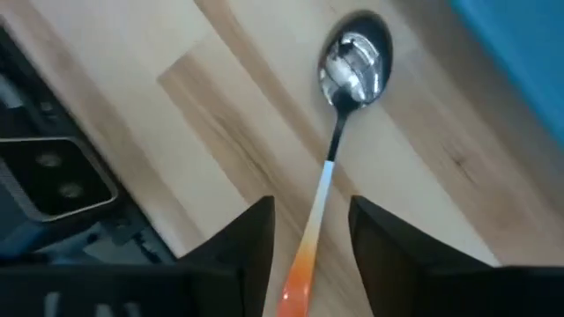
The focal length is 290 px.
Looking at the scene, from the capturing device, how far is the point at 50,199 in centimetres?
12.7

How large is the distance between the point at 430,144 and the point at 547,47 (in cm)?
5.9

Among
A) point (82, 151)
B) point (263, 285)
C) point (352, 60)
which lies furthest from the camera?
point (82, 151)

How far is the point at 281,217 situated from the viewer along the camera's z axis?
0.140m

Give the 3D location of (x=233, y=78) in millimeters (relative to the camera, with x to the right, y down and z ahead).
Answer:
(-24, -39, 136)

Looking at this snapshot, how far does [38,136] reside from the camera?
0.151m

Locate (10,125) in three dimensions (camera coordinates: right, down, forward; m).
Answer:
(-0.141, -0.018, 0.146)

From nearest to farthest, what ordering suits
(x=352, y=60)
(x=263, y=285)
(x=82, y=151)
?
(x=263, y=285) → (x=352, y=60) → (x=82, y=151)

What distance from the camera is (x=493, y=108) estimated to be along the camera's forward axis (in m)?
0.128

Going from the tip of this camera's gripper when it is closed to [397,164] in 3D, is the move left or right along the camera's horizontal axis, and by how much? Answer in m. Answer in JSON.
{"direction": "right", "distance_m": 0.042}

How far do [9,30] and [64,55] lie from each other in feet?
0.111

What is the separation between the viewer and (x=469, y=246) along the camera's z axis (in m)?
0.134

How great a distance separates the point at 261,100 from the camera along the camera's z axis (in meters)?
0.136

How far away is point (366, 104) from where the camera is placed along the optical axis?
13.0 cm

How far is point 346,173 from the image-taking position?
0.444 feet

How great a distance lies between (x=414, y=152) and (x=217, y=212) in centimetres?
9.8

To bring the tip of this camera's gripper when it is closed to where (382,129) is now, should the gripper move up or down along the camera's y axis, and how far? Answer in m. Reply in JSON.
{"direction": "up", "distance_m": 0.033}

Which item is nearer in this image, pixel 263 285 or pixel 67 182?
pixel 263 285

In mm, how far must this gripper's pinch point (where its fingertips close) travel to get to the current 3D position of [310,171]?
31

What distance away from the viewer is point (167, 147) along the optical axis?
0.463 ft

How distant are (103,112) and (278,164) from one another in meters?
0.091

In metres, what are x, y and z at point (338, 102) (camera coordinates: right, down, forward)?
(0.025, -0.026, 0.130)

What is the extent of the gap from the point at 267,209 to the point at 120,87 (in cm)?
10.4

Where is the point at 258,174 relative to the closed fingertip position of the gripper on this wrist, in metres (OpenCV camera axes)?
(-0.023, -0.012, 0.030)

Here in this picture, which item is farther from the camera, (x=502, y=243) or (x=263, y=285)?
(x=502, y=243)

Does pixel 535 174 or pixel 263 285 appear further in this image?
pixel 535 174

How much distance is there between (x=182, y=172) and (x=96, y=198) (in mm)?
47
